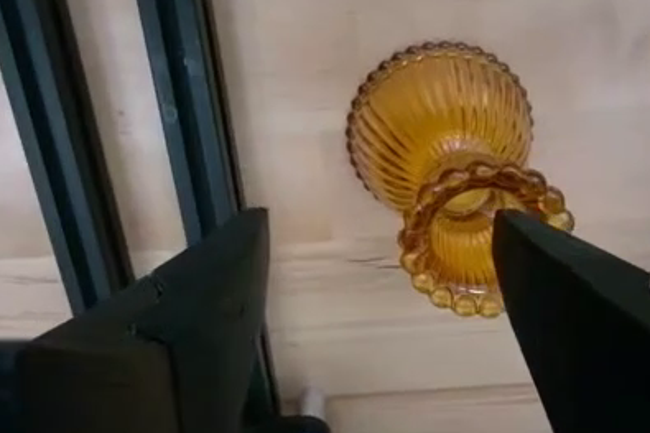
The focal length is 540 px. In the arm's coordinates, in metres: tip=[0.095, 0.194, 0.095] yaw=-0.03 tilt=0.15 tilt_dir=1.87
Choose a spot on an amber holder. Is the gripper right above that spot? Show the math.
Amber holder: at (440, 121)
Spot straight below the gripper: (375, 171)
Error right in the image ≈ 0.018 m
Error up in the image ≈ 0.018 m
Image right, in the arm's axes = (cos(yaw), sin(yaw)) = (cos(-0.03), sin(-0.03)) = (1.000, -0.030)
Image up, in the arm's axes = (-sin(yaw), cos(yaw)) = (0.030, 1.000)
Move = error right × image right + error up × image up = 0.018 × (1.000, -0.030) + 0.018 × (0.030, 1.000) = (0.019, 0.017) m
Goal = tip + move = (0.095, 0.194) + (0.019, 0.017) = (0.114, 0.211) m
Length of the move = √(0.019² + 0.017²) = 0.025 m
Lined up (within 0.02 m)? 0.025 ≥ 0.02, so no
